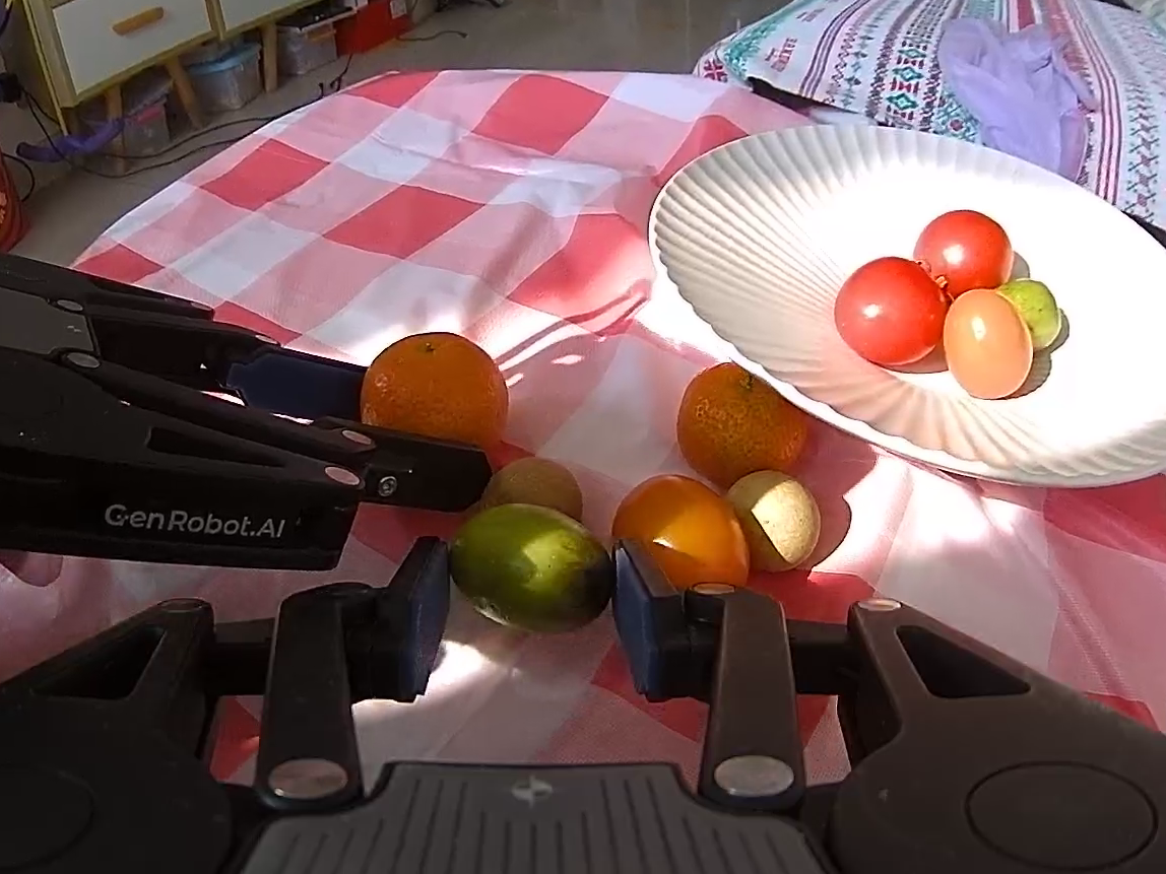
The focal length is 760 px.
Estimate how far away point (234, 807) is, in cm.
5.2
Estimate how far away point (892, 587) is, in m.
0.17
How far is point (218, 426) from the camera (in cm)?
13.2
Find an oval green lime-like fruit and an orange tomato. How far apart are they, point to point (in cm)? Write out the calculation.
Oval green lime-like fruit: at (532, 568), depth ~ 12.9 cm
Orange tomato: at (678, 518), depth ~ 17.2 cm
Difference in the image plane ~ 3.4 cm
Depth difference = 17.2 - 12.9 = 4.3 cm
Distance = sqrt(difference in the image plane**2 + depth difference**2) = sqrt(3.4**2 + 4.3**2) = 5.5 cm
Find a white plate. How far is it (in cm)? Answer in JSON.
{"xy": [764, 224], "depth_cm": 27.3}
